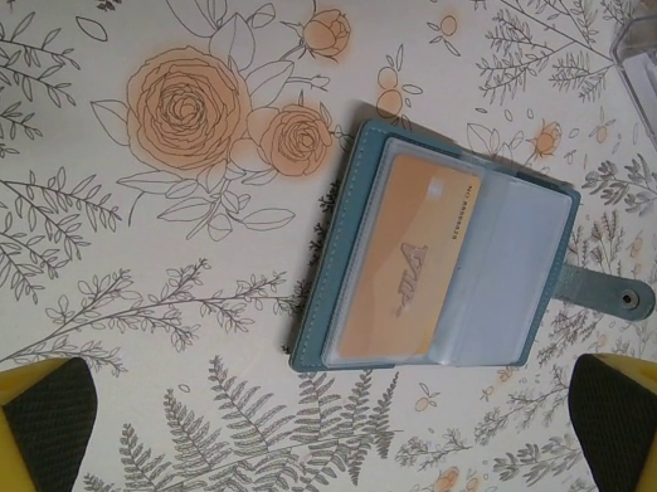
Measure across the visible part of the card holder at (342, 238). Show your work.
Real span ≈ 9.9 cm
Edge pixels: (413, 364), (475, 155)
Span in pixels = √((475 - 413)² + (364 - 155)²) = 218 px
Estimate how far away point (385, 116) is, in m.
0.197
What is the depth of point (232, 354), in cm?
18.8
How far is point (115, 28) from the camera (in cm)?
14.2
